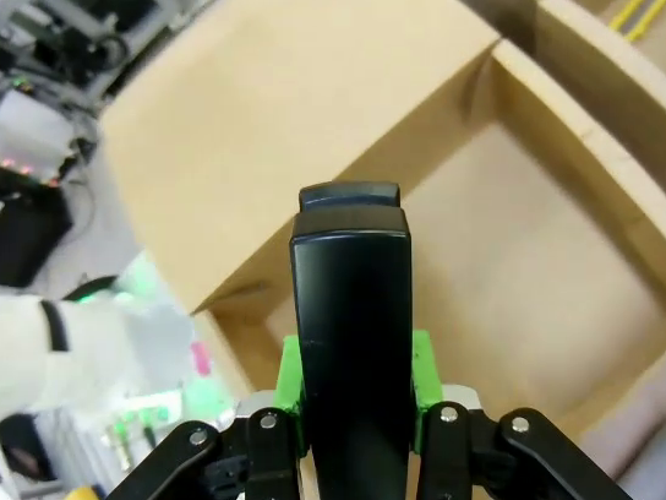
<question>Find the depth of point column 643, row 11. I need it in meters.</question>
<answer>0.260</answer>
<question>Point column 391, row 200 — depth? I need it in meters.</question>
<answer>0.132</answer>
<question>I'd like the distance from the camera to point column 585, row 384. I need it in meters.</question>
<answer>0.242</answer>
